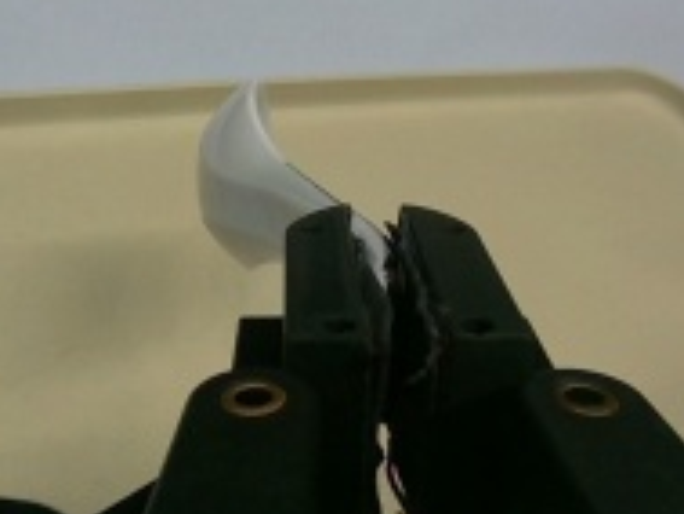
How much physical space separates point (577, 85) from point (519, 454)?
1.135 ft

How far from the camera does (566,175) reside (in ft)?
1.146

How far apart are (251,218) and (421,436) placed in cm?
8.9

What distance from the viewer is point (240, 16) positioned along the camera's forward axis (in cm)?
36.8

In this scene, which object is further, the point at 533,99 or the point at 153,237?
the point at 533,99

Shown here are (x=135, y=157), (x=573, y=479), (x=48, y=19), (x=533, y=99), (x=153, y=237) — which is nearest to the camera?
(x=573, y=479)

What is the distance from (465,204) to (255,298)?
10.4cm

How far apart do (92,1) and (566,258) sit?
232mm

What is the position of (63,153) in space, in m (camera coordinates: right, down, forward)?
(-0.100, -0.037, 0.275)

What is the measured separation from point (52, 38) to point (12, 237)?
0.372 ft

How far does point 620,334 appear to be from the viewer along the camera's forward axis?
0.965 ft

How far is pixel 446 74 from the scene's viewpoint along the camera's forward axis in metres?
0.357

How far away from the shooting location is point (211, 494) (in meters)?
0.061

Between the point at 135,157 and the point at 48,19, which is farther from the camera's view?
the point at 48,19

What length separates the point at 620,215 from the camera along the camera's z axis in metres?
0.341

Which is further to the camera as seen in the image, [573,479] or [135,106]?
[135,106]

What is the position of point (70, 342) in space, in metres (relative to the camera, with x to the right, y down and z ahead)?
(-0.080, 0.025, 0.227)

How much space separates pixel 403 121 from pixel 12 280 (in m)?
0.178

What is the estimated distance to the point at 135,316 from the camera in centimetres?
24.0

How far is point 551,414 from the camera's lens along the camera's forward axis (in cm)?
7.3

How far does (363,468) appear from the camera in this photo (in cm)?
8.1

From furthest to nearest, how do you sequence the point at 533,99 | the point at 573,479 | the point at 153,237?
the point at 533,99
the point at 153,237
the point at 573,479

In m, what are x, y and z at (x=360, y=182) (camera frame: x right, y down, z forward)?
(0.007, -0.029, 0.309)
